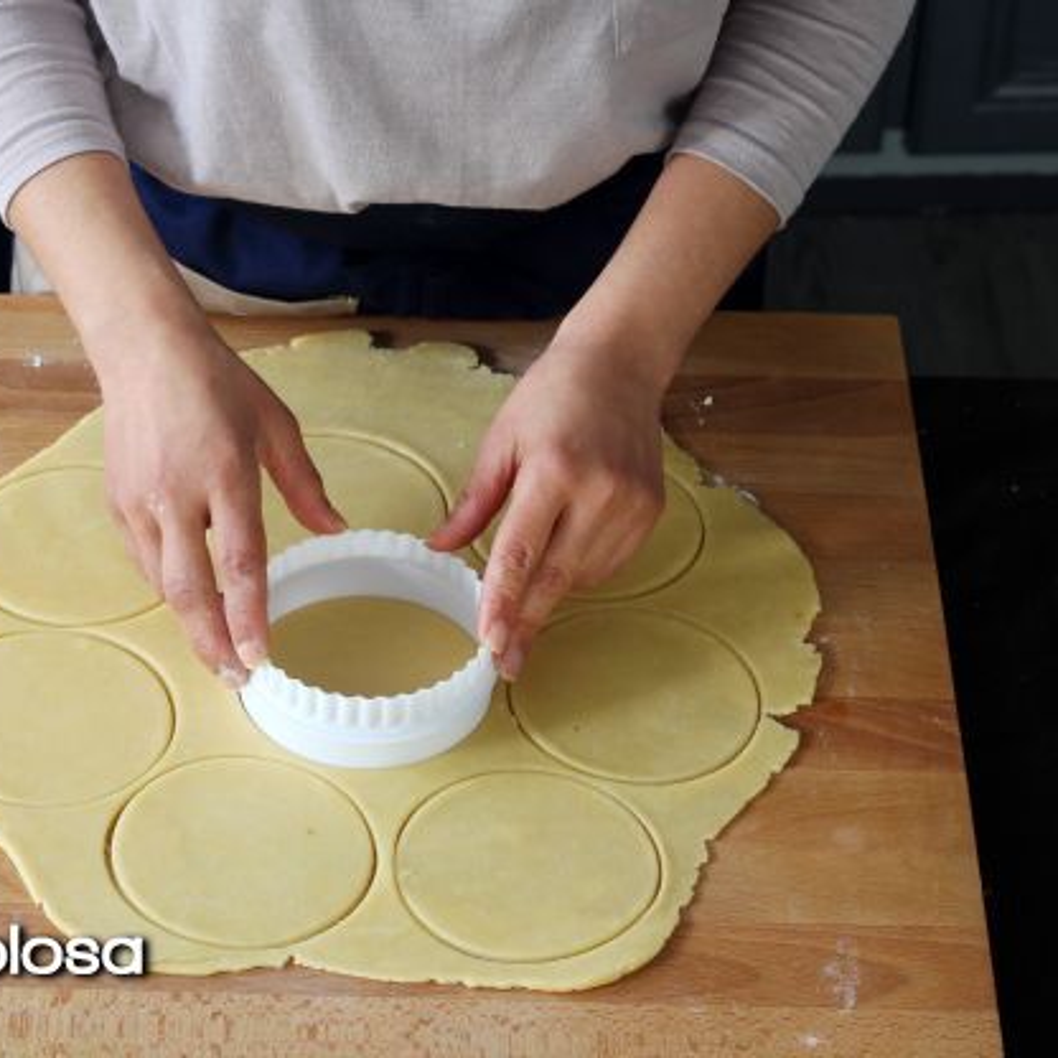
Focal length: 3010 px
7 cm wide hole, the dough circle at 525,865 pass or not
nope
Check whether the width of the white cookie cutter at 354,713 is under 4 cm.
nope
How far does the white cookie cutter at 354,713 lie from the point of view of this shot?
110.2 cm
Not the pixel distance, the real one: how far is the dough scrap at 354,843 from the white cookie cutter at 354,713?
4.8 cm
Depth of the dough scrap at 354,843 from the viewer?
110.3 cm
